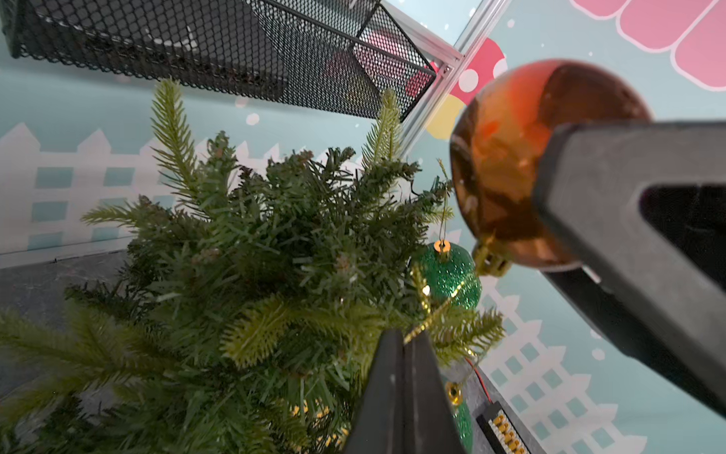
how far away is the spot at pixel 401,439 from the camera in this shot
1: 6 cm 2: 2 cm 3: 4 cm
1
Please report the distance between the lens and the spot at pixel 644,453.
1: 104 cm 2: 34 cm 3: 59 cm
3
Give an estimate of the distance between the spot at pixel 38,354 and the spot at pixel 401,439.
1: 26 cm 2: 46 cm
1
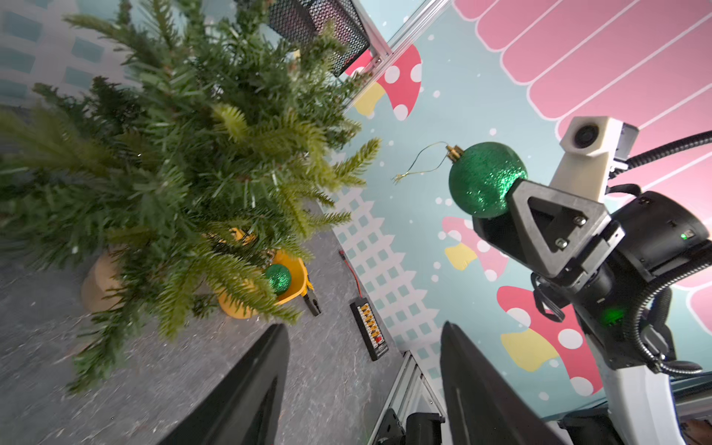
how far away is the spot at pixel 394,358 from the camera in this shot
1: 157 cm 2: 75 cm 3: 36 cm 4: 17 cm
2
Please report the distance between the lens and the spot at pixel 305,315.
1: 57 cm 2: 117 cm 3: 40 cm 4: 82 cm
1
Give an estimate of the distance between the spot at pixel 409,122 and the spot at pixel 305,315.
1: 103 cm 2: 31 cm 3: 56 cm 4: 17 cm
3
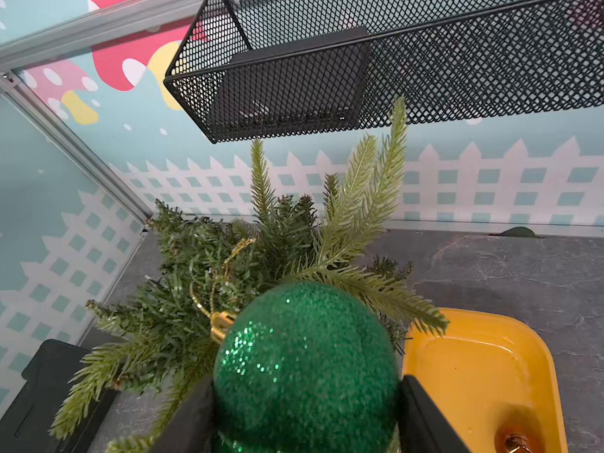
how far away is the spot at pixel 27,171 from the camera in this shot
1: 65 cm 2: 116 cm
1
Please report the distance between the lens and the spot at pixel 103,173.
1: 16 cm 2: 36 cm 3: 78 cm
3
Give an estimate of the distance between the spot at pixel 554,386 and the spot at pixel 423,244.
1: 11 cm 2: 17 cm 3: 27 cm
3
